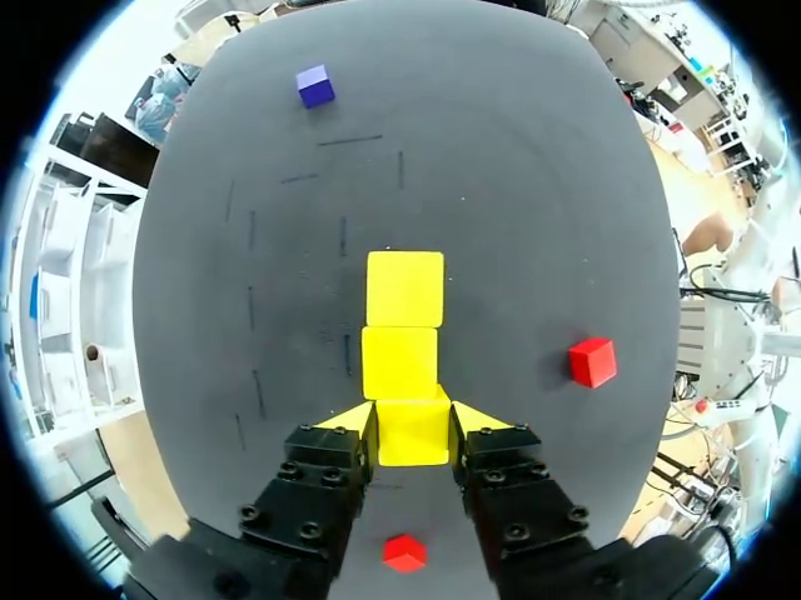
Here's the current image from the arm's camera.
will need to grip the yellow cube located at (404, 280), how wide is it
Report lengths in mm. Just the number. 30
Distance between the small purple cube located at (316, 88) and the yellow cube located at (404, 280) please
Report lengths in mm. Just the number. 219
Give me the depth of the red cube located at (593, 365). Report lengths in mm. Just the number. 163
